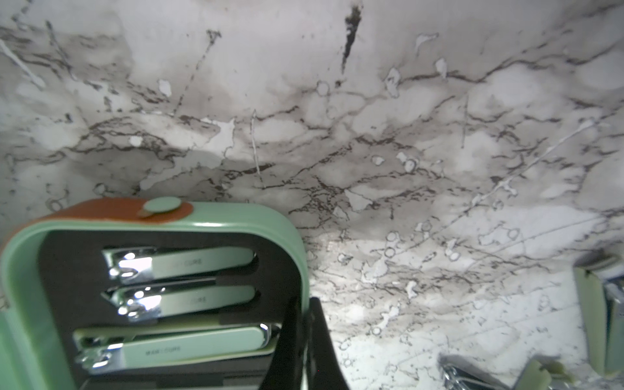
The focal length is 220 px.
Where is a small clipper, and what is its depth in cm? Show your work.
Location: (139, 264)
Endpoints: (108, 267), (253, 258)
Size in pixels = sqrt((253 - 108)**2 + (267 - 258)**2) = 145 px
Physical size ~ 5.1 cm
Distance = focal length * physical size / size in pixels = 220 * 5.1 / 145 = 7.7 cm
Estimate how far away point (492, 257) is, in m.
0.110
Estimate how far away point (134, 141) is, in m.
0.089
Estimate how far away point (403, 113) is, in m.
0.089
